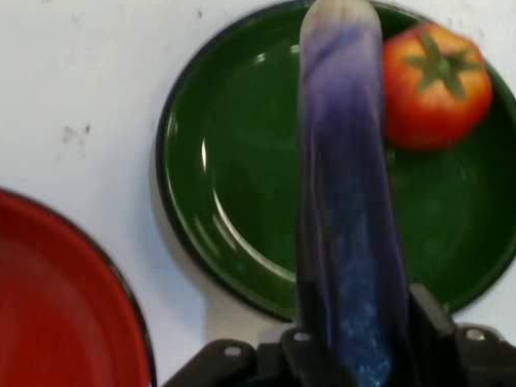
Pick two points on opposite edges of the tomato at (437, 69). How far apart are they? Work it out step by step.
Real size ≈ 7.4 cm
Edge pixels: (437, 24), (439, 148)
Size in the image = sqrt((439 - 437)^2 + (148 - 24)^2) = 124 px
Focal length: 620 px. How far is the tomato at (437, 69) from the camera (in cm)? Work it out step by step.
Depth = focal length * real size / size in the image = 620 * 7.4 / 124 = 37.0 cm
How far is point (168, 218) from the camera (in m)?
0.352
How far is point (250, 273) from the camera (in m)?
0.360
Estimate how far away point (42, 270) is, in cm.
35.2
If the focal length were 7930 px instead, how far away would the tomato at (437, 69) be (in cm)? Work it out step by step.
Depth = focal length * real size / size in the image = 7930 * 7.4 / 124 = 473.2 cm
